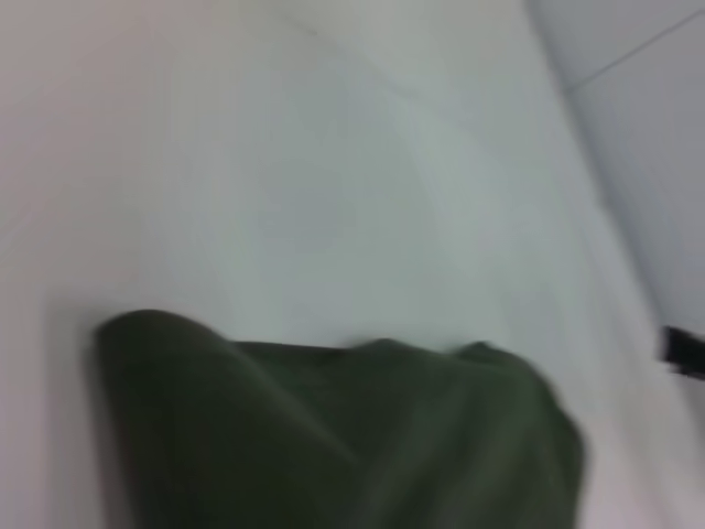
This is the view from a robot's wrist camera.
In terms of distance from the camera, by what margin does point column 299, row 357 exceed point column 19, row 486?
about 10.5 centimetres
How far does the camera sit from point column 590, row 239?
about 83.9 centimetres
In this picture, how far from the camera is point column 396, row 86?
about 53.5 centimetres
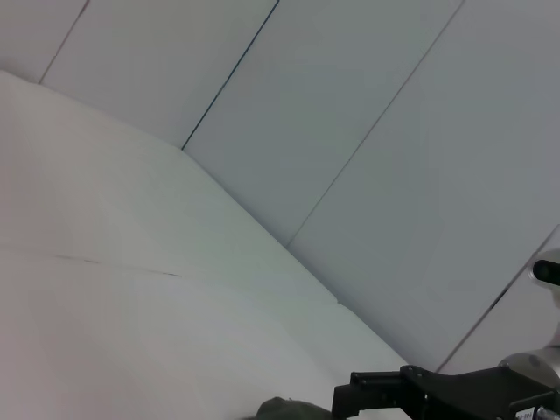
In terms of distance from the camera, by what margin does point column 325, row 59 exceed point column 435, row 366?
about 23.2 centimetres
How far does the camera sit from point column 103, row 21?
about 101.1 centimetres
In this picture, how far from the camera is point column 209, row 102?
about 128.6 centimetres
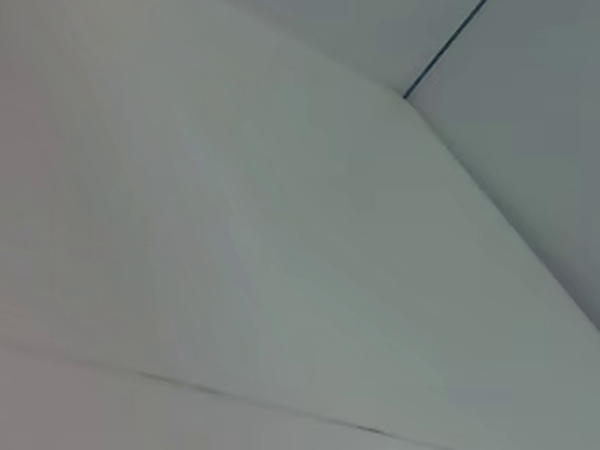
In terms of distance from the camera, by what margin does point column 356, row 391 exceed point column 56, row 395?
about 18.4 centimetres
How far does the camera sit from point column 436, row 16?
about 129.6 centimetres
In this picture, how far from the camera is point column 504, row 236?
about 116.3 centimetres
